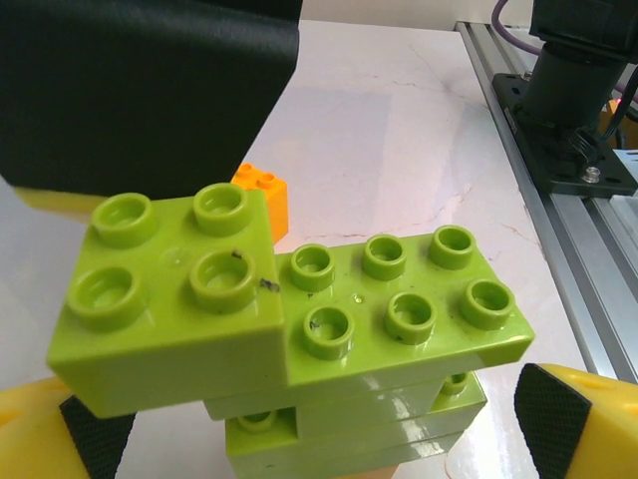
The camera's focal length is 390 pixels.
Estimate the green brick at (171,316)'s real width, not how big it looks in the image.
3.0 cm.
